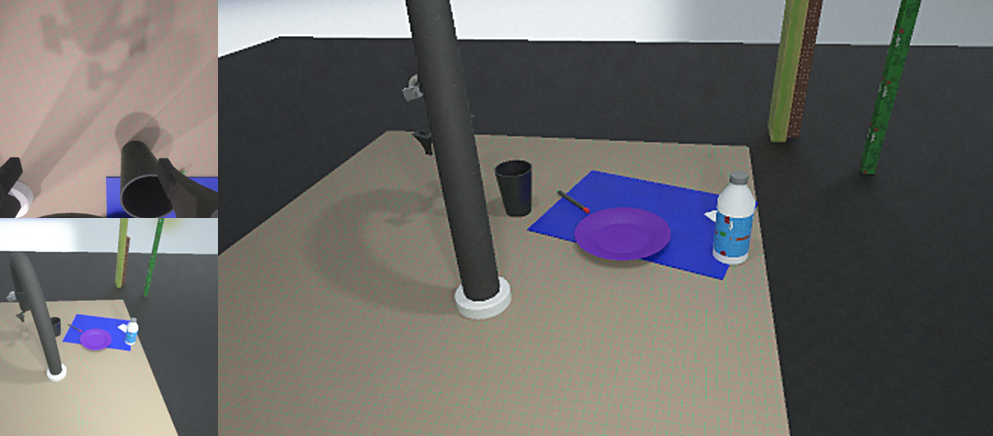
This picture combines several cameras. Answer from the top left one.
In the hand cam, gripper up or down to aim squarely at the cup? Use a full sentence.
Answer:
To point straight at the cup, the robot's hand shifts in its camera picture down.
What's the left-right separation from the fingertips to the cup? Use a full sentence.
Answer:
The off-center distance of the cup from the gripper centerline is 3.0 inches right.
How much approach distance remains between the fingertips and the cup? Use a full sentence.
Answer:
Along the gripper's pointing direction, the cup lies ahead of the fingertips by 3.7 inches.
